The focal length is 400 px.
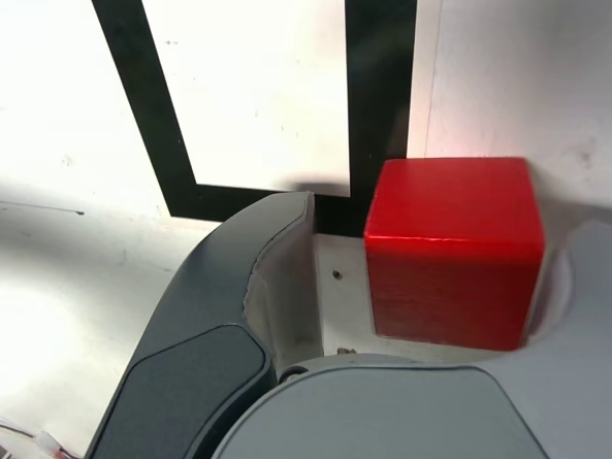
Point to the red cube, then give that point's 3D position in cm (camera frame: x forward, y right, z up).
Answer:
(454, 252), at (9.3, 3.4, -0.5)

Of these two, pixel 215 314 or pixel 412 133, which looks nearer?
pixel 215 314

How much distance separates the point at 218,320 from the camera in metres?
0.076

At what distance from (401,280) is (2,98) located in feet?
0.557

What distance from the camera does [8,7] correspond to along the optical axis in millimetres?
134

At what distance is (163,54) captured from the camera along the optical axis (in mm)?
128

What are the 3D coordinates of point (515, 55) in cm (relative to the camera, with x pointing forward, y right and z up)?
(10.0, 5.2, 4.4)

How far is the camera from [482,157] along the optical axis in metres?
0.118

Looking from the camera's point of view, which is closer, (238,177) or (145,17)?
(145,17)

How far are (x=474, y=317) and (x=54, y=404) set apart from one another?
450 mm

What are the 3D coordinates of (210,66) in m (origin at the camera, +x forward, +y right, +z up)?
(0.126, -0.030, 0.051)

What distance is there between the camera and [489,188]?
104 millimetres

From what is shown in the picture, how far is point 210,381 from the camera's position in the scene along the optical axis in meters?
0.066

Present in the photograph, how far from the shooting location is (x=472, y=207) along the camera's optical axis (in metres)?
0.099

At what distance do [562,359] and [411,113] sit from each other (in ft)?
0.257

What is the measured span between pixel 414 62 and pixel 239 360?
3.46 inches

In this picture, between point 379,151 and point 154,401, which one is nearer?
point 154,401

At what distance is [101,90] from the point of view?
0.472 feet
